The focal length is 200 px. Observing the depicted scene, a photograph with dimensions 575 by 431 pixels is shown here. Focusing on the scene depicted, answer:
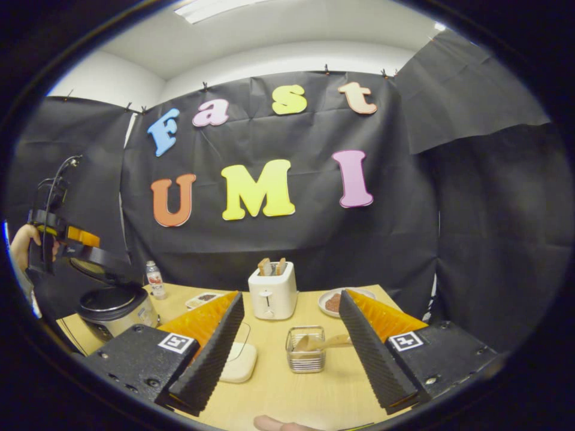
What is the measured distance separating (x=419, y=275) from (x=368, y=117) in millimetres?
997

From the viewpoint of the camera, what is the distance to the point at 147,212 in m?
0.897

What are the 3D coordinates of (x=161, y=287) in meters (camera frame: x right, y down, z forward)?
(-0.537, 0.344, 0.633)

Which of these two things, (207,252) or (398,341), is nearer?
(398,341)

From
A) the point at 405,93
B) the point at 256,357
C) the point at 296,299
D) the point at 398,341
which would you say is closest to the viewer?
the point at 398,341

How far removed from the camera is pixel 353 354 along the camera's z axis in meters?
0.317

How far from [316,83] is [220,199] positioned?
96.0cm

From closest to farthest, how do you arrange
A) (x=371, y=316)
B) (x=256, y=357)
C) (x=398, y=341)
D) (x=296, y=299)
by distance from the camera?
(x=398, y=341), (x=371, y=316), (x=256, y=357), (x=296, y=299)

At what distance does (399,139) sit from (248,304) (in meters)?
1.126

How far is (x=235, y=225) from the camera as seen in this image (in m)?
0.893

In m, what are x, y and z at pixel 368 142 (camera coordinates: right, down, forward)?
(0.398, -0.409, 0.825)

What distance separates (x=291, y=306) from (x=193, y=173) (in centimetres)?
84.7

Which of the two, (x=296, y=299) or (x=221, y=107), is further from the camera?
(x=221, y=107)

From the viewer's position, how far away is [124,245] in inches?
29.73

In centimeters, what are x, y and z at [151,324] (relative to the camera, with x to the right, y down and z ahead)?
(-37.9, 34.1, 34.7)

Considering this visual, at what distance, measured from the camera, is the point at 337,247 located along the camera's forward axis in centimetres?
84.8

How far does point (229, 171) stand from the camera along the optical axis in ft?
3.022

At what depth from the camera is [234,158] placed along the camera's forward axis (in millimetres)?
922

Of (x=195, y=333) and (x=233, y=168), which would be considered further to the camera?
(x=233, y=168)

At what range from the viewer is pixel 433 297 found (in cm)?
76.5

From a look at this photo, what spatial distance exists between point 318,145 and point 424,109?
25.08 inches

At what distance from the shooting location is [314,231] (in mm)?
858

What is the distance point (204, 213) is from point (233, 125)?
567mm
